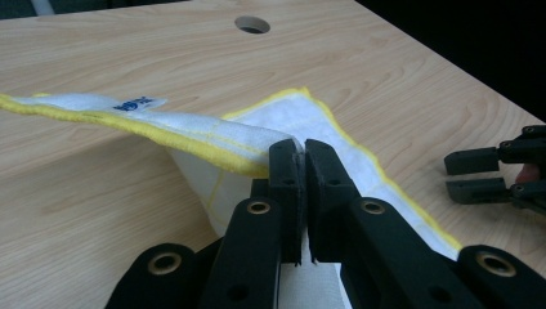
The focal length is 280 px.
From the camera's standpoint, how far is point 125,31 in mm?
322

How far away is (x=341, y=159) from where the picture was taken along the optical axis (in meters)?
0.257

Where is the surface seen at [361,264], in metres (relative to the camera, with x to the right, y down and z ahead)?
(0.021, 0.027, 0.067)

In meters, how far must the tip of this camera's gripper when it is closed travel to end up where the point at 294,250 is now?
0.038

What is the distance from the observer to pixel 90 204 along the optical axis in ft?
0.620

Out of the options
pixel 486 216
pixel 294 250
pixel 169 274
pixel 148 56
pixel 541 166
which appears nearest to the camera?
pixel 169 274

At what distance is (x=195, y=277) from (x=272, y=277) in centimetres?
1.7

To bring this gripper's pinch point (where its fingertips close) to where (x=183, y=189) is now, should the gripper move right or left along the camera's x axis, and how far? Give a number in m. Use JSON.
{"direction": "left", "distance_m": 0.077}

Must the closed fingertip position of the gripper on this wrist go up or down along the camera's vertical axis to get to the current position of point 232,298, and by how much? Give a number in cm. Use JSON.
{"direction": "down", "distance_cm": 1.8}

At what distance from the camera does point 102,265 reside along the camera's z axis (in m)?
0.167

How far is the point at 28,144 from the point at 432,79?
0.455 metres

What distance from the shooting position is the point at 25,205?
0.592 feet

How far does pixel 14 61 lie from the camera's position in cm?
25.9

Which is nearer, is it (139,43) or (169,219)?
(169,219)

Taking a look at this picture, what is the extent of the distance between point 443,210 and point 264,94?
0.202 m

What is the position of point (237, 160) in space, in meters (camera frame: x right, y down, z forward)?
(-0.016, 0.002, 0.126)

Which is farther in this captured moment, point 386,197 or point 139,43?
point 139,43

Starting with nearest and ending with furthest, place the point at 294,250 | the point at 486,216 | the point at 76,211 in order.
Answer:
the point at 294,250
the point at 76,211
the point at 486,216

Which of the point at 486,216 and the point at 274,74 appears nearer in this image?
the point at 486,216

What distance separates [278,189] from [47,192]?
191mm

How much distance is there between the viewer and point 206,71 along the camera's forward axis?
30.4cm

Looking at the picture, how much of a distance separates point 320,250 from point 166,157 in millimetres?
176

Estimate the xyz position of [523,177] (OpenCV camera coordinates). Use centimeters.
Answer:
(21.3, 1.9, 23.5)

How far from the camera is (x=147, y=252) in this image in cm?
6.0

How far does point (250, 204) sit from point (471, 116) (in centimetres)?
38.2

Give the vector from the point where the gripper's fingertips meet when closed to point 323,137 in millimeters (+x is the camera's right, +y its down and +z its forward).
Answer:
(39, -24, 155)

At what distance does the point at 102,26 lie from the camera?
0.320m
